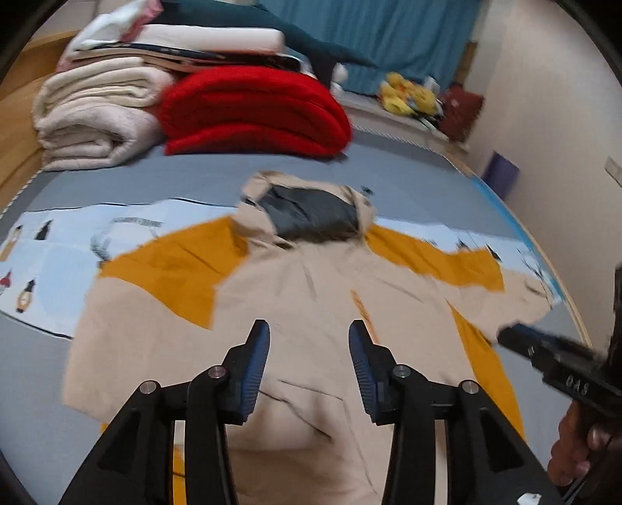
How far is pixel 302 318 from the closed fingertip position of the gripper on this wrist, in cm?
18.6

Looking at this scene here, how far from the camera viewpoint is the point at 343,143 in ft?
2.117

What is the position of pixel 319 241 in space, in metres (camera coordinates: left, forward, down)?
(-0.019, 0.415, -0.039)

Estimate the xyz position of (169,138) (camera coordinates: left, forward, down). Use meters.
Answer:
(0.400, 0.537, -0.359)

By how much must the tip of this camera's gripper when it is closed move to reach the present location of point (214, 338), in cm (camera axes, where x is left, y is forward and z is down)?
(11.1, 12.7, 5.4)

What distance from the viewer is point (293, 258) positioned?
37.5 centimetres

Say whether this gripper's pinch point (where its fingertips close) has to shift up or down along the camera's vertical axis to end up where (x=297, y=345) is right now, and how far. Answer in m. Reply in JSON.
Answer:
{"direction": "down", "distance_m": 0.067}

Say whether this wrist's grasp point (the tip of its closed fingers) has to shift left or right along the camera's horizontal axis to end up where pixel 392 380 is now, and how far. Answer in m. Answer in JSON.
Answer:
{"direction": "right", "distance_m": 0.030}

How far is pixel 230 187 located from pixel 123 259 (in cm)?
28.5

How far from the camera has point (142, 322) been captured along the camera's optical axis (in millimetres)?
236

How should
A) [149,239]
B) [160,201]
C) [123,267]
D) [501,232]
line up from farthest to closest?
[501,232]
[160,201]
[149,239]
[123,267]

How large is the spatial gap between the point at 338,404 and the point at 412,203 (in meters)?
0.571

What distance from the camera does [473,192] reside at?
0.873 meters

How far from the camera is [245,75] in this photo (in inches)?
17.32

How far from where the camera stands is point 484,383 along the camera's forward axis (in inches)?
10.91

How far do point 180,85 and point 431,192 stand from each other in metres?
0.843

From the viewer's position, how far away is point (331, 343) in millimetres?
297

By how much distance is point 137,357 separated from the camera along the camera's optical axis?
0.201 metres

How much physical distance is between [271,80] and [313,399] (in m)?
0.647

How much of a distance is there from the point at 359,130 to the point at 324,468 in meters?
1.244

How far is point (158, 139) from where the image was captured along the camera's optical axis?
54.7 cm

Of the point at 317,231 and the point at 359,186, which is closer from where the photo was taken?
the point at 317,231

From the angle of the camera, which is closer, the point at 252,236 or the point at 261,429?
the point at 261,429

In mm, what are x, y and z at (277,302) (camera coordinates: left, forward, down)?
(42, 319, 52)

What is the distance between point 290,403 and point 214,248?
0.824ft

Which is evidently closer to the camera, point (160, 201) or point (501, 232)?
point (160, 201)

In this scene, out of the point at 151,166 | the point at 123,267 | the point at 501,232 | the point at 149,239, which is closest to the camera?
the point at 123,267
